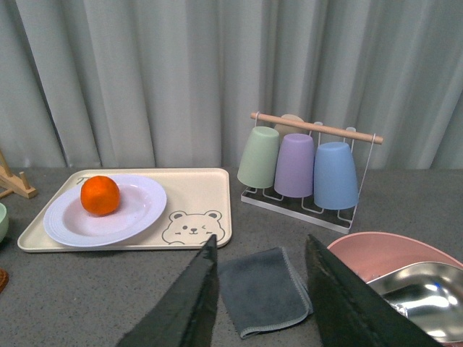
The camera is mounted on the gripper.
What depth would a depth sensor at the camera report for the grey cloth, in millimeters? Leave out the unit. 420
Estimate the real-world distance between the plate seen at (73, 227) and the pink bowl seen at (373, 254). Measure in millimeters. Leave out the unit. 521
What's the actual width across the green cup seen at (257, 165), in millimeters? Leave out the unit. 69
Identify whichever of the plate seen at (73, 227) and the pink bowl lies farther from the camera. plate
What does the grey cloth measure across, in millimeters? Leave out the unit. 121
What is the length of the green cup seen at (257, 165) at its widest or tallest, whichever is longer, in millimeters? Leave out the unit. 123
